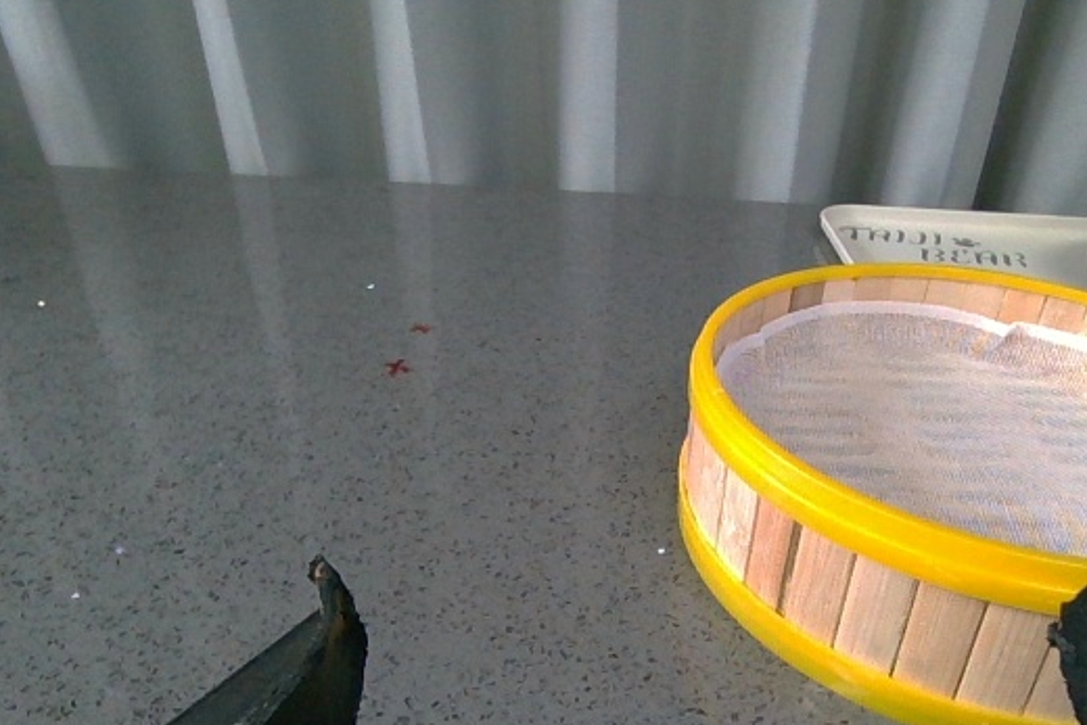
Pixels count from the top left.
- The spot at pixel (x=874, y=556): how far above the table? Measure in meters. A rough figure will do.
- About 0.05 metres
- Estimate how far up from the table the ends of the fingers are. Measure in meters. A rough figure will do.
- About 0.12 metres
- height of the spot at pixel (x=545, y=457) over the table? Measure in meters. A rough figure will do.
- About 0.00 metres
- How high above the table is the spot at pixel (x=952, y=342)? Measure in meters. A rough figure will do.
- About 0.04 metres
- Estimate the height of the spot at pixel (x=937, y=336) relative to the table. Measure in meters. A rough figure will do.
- About 0.04 metres
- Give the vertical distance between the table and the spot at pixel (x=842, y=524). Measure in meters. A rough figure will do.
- About 0.06 metres
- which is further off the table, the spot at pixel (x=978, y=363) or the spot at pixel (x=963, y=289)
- The spot at pixel (x=963, y=289)
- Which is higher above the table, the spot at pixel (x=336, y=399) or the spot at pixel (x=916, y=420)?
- The spot at pixel (x=916, y=420)
